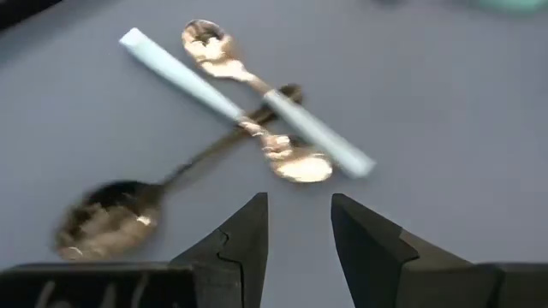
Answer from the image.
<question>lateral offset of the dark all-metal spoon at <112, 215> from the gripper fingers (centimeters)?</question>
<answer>left 10.0 cm</answer>
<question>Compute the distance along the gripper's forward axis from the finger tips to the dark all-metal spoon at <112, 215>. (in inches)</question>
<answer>approx. 1.3 in</answer>
